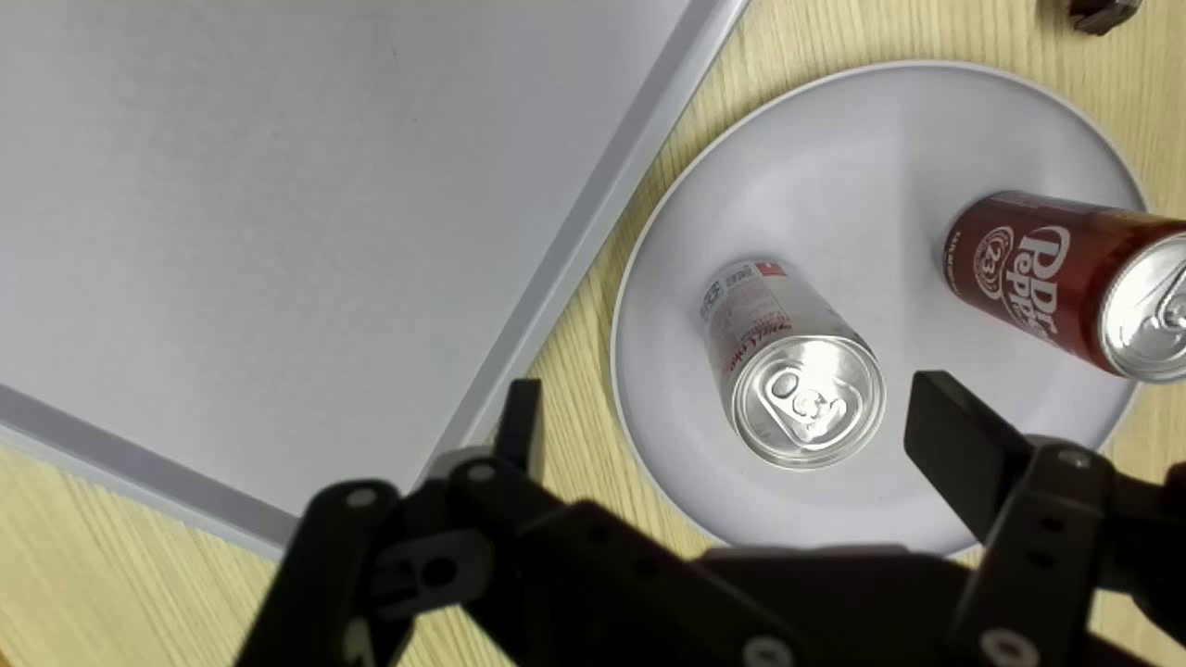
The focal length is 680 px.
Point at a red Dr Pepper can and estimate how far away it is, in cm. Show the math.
Position in the image: (1056, 279)
Opposite edges: (1058, 347), (1083, 202)
Apparent span = sqrt((1083 - 1058)^2 + (347 - 202)^2) = 147 px
Actual span: about 5.8 cm
Depth = focal length * actual span / apparent span = 680 * 5.8 / 147 = 26.8 cm
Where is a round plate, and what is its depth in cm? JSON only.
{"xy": [861, 167], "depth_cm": 31.4}
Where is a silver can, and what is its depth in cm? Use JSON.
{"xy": [796, 370], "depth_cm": 23.2}
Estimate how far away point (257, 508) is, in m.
0.369
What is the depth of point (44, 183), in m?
0.315
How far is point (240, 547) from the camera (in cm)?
36.4
